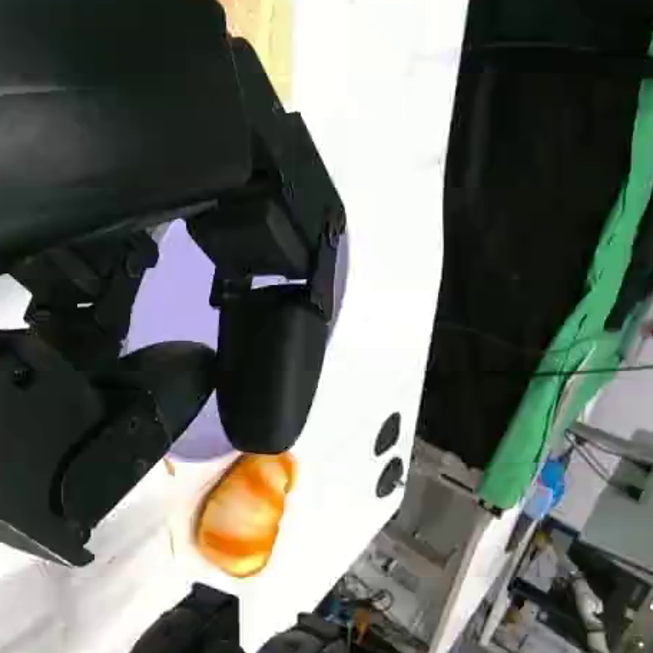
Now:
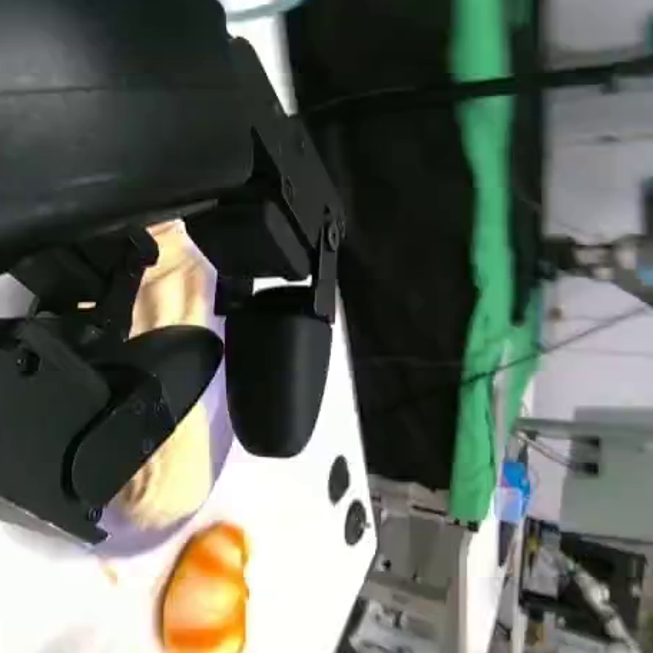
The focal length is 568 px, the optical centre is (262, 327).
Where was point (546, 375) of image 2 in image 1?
[618, 388]
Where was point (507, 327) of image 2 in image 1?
[600, 330]
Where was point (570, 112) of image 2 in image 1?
out of view
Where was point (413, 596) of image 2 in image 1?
[414, 553]
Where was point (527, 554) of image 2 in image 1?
[532, 547]
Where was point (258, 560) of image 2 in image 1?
[299, 491]
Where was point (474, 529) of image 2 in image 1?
[497, 513]
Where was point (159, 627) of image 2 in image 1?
[196, 528]
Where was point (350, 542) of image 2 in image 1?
[379, 494]
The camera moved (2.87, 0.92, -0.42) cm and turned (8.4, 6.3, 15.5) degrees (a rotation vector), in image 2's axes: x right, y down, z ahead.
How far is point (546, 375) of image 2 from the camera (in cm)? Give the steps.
In image 1: (618, 388)
Lens distortion: small
Without the rotation = (618, 388) rotated by (-8.4, -6.3, -15.5) degrees = (555, 381)
Disparity in x = 555 - 546 = 9 px, too small to triangulate
Depth ≈ 184.9 cm
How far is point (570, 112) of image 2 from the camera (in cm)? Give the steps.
In image 1: out of view, so can't triangulate
Depth ≈ 163.2 cm
